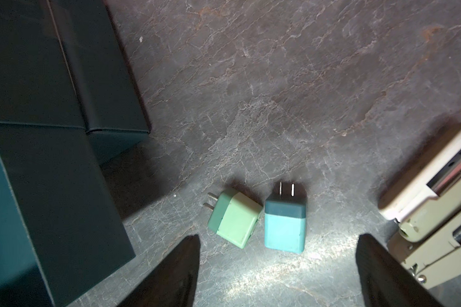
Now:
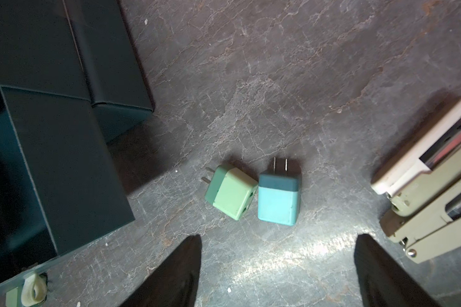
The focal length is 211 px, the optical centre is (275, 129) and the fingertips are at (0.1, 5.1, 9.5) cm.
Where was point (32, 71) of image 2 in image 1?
[22, 103]
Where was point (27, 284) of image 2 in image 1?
out of view
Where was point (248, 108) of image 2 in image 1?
[250, 131]
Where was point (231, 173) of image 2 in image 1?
[235, 199]
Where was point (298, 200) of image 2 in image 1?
[305, 226]
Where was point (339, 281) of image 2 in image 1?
[347, 306]
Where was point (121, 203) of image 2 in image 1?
[120, 240]
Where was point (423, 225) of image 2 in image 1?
[432, 251]
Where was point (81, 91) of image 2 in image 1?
[75, 119]
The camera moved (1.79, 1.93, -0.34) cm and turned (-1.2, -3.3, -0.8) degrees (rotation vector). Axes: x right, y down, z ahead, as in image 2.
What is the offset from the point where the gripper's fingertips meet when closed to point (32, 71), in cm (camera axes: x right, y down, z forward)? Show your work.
Same point in image 1: (22, 103)
Lens distortion: small, but non-square pixels can throw off triangulation
Estimated depth ~ 17.0 cm
Right of the camera ~ -19.7 cm
Down from the camera ~ -4.3 cm
From the fingertips = (right, down, depth) - fingertips = (-19.7, -4.3, 17.0) - (0.1, 5.1, 9.5) = (-19.8, -9.4, 7.5) cm
Would closing now pinch that exact spot? no
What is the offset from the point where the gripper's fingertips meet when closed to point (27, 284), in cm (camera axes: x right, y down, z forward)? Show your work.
Same point in image 1: out of view, so can't triangulate
Estimated depth ~ 17.9 cm
Right of the camera ~ -21.1 cm
Down from the camera ~ 12.4 cm
From the fingertips = (right, down, depth) - fingertips = (-21.1, 12.4, 17.9) - (0.1, 5.1, 9.5) = (-21.2, 7.3, 8.4) cm
Would closing now pinch that exact spot? no
